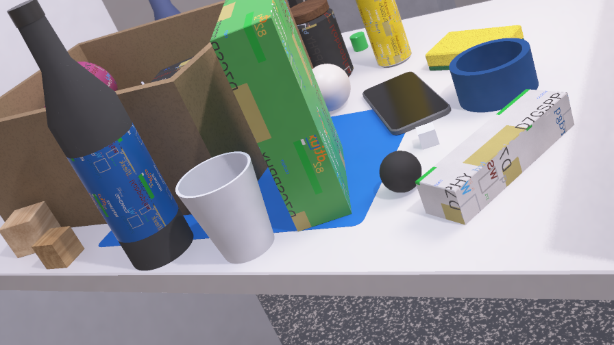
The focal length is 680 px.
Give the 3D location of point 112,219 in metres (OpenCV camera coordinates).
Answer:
(-0.207, 0.050, 0.723)

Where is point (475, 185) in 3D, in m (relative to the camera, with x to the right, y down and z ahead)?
(0.151, 0.011, 0.609)

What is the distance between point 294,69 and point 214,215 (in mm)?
160

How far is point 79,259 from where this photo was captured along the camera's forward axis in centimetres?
83.9

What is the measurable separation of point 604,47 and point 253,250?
0.480 metres

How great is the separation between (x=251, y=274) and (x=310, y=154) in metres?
0.132

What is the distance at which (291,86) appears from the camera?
630 millimetres

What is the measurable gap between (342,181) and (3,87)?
0.799m

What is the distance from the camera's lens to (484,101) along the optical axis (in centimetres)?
77.0

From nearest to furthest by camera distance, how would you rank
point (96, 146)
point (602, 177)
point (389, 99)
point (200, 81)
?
1. point (602, 177)
2. point (96, 146)
3. point (200, 81)
4. point (389, 99)

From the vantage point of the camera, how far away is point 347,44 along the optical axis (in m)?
1.168

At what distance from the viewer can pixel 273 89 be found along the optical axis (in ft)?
2.069

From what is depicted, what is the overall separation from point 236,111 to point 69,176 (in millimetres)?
239

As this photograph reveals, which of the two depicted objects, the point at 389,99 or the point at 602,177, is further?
the point at 389,99

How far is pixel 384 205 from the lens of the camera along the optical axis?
68.7 cm

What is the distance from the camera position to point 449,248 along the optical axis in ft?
1.939

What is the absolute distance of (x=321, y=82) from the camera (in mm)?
902

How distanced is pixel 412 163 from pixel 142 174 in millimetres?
280

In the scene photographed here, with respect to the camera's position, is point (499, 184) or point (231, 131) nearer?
point (499, 184)

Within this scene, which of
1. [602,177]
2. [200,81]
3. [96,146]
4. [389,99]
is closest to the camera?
[602,177]

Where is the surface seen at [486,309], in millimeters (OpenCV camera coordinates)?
(479, 366, 1815)

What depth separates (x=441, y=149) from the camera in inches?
29.20

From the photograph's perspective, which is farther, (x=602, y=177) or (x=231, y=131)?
(x=231, y=131)
